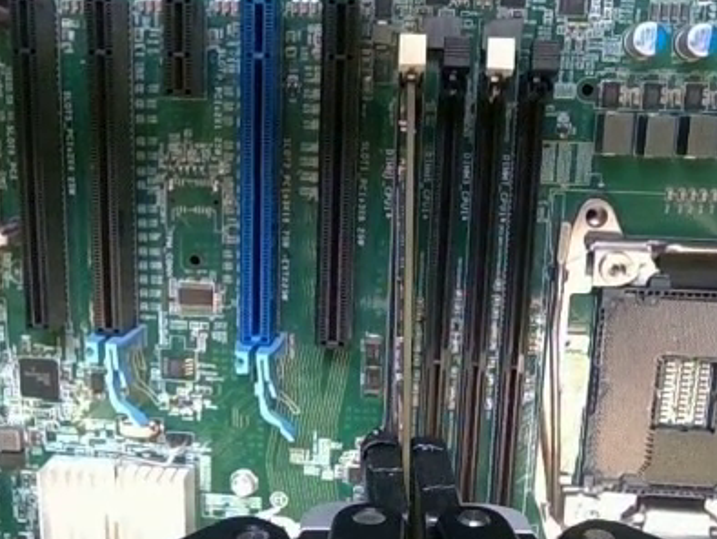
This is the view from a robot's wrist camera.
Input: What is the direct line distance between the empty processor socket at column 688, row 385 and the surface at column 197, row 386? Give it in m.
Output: They're about 0.135 m apart.
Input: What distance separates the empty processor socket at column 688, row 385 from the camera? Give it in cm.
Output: I'd say 19.6 cm.
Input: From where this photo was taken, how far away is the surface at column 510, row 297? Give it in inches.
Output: That's 7.5 in.
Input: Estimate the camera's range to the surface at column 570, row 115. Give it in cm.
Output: The surface at column 570, row 115 sits about 18.3 cm away.
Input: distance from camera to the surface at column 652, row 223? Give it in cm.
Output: Around 18.8 cm.
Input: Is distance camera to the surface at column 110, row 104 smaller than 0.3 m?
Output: yes
